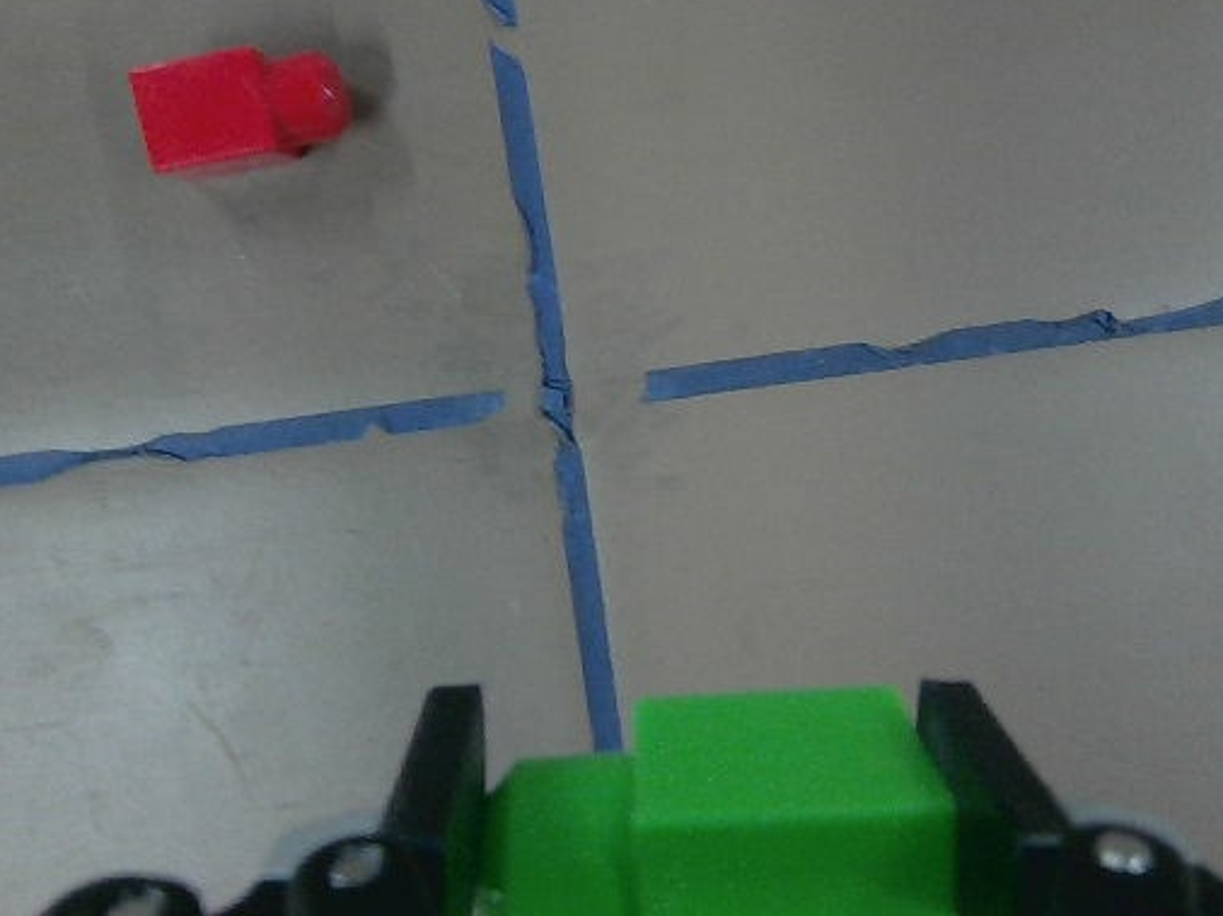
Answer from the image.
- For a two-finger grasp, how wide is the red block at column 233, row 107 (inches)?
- 1.3 inches
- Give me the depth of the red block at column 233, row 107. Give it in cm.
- 32.4 centimeters
